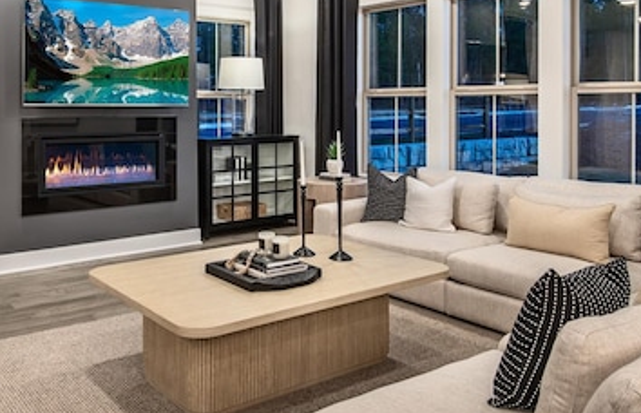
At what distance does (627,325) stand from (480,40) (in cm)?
426

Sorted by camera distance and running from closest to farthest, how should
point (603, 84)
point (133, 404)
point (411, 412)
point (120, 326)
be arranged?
point (411, 412) → point (133, 404) → point (120, 326) → point (603, 84)

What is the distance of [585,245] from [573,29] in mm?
1795

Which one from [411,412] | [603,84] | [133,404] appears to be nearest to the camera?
[411,412]

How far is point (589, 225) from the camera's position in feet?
12.7

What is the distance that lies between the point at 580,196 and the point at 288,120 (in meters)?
3.60

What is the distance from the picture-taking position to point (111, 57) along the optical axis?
5.30 meters

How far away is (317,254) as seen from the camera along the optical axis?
12.0ft

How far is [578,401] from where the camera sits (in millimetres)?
1525

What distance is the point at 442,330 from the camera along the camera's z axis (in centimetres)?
392

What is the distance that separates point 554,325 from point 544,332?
0.12 feet

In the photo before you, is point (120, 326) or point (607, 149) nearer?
point (120, 326)

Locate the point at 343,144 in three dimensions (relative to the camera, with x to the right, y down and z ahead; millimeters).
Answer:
(204, -593, 6373)

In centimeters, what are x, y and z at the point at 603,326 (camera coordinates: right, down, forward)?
(60, 25, 154)

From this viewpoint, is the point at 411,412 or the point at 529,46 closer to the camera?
the point at 411,412

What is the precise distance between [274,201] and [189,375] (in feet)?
14.0

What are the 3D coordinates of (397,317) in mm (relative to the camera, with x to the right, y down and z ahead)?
(443, 648, 4099)

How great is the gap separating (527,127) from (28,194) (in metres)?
3.84

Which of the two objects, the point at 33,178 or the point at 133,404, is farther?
the point at 33,178

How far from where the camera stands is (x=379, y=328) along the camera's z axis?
3354 millimetres

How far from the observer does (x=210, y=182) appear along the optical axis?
20.8ft

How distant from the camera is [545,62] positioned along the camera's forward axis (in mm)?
4913

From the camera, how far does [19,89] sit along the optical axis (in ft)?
16.1
